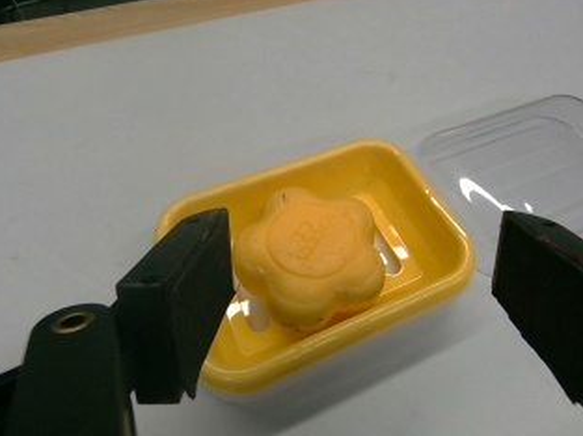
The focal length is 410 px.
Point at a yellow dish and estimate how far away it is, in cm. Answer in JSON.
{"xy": [366, 170], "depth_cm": 22.0}
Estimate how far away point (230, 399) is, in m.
0.173
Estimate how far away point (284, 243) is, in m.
0.164
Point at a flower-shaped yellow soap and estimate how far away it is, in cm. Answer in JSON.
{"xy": [308, 265], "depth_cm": 15.9}
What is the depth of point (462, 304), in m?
0.202
